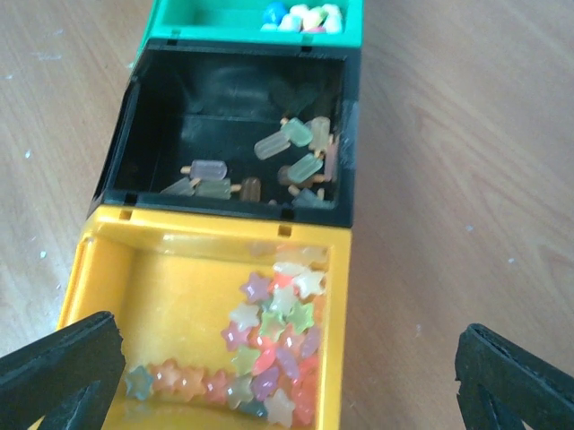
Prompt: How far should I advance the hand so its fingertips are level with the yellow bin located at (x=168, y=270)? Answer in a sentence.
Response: It's 0.142 metres.

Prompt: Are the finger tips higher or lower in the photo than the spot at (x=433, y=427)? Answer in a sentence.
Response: In the photo, the finger tips appear higher than the spot at (x=433, y=427).

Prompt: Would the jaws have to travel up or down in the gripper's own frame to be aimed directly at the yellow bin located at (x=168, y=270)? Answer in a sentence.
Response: Move down.

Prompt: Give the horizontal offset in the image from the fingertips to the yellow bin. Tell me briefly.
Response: 0.092 metres to the left, more or less.

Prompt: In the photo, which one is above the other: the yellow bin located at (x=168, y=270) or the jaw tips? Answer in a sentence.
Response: The yellow bin located at (x=168, y=270) appears above the jaw tips in the photo.

